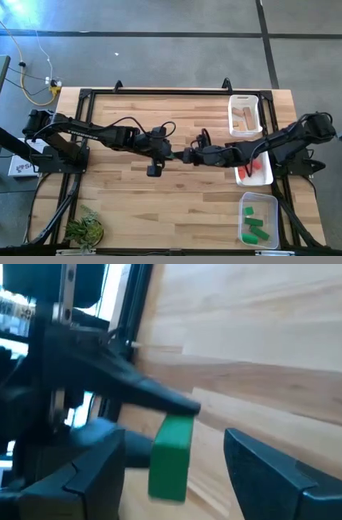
[request] Please determine whether the block at (171, 456) is closer to the camera than the spot at (268, 370). Return a boolean.
[reply] True
[request] What's the camera depth reading for the spot at (248, 265)? A rough figure will do.
[reply] Approximately 0.33 meters.
[request] Need the farther of the spot at (285, 375) and the spot at (300, 480) from the camera.
[reply] The spot at (285, 375).
[request] Work out how far the spot at (3, 332) is from the camera's viewpoint. A rough figure will do.
[reply] Approximately 0.13 meters.
[request] what depth is the spot at (307, 307) at
A rough figure will do.
[reply] Approximately 0.26 meters.
